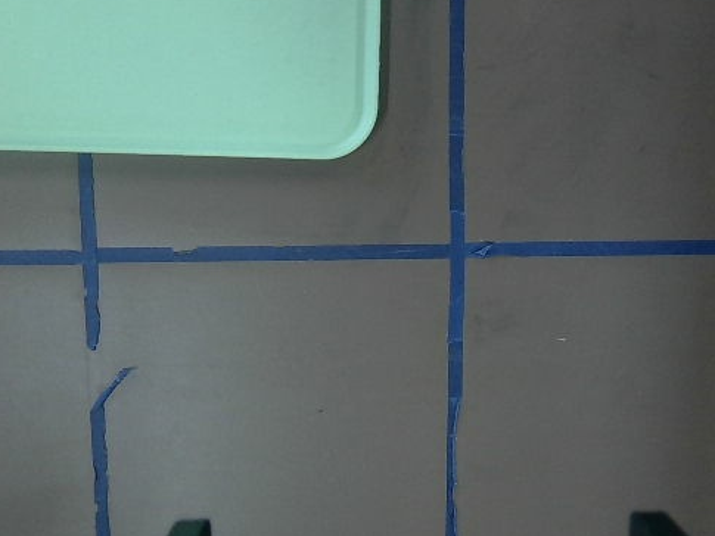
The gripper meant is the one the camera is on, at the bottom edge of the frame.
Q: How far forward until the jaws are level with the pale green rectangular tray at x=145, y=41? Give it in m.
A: 0.294 m along the approach axis.
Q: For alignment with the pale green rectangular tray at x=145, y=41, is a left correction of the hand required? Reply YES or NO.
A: YES
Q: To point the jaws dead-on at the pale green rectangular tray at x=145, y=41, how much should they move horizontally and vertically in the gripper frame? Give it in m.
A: It's 0.155 m to the left and 0.184 m up.
